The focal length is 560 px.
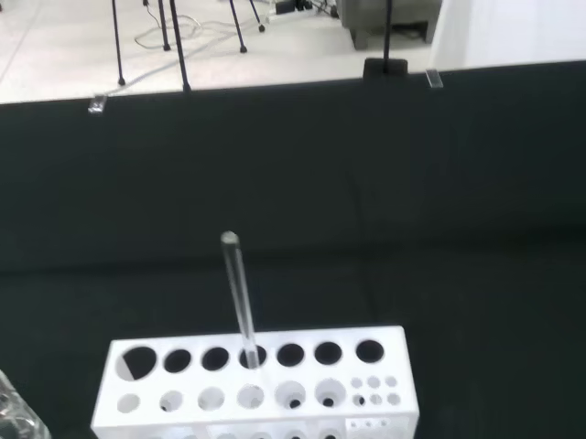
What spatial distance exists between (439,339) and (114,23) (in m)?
2.109

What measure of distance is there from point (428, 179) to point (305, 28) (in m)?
2.061

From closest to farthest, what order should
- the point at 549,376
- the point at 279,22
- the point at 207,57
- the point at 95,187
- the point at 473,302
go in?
the point at 549,376 < the point at 473,302 < the point at 95,187 < the point at 207,57 < the point at 279,22

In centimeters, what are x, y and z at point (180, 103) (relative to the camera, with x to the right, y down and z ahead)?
(-16.8, -17.1, 82.1)

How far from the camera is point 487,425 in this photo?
1.535ft

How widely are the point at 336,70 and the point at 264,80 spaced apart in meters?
0.301

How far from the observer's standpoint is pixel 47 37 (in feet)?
8.442

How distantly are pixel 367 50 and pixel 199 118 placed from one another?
1774mm

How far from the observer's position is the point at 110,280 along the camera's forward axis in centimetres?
59.3

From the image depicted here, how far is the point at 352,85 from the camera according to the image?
2.747 ft

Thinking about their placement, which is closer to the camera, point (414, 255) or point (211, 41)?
point (414, 255)

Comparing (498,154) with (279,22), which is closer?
(498,154)

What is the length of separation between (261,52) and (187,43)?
13.93 inches

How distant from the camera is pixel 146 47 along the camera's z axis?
8.139ft

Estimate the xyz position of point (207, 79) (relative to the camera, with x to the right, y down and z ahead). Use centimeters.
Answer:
(-36.3, -58.2, 230.5)

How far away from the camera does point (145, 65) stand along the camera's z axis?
93.40 inches

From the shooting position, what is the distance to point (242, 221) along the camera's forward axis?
2.119ft

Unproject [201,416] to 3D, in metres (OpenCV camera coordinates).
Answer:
(-0.065, 0.137, 0.391)

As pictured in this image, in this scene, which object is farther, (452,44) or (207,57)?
(207,57)

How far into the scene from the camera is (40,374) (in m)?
0.519

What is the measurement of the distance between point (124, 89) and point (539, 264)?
1991mm

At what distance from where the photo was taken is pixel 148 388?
1.340ft

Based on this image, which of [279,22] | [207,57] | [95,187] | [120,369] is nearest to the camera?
[120,369]
